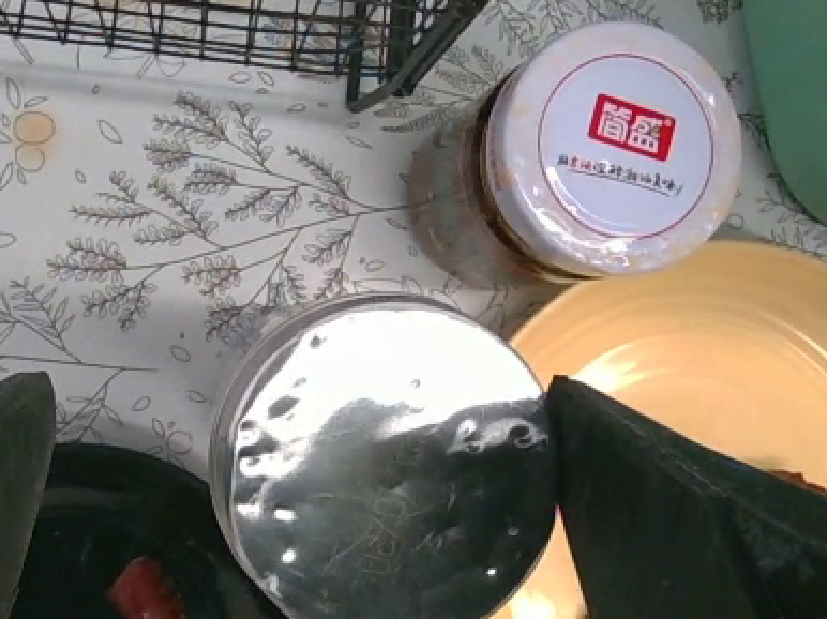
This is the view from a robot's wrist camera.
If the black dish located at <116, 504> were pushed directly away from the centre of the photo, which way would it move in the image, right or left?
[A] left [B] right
[A]
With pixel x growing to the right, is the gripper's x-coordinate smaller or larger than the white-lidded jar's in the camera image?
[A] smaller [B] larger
[A]
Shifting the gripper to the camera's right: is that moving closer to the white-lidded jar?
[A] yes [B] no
[A]
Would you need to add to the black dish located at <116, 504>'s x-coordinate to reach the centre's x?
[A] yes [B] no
[A]
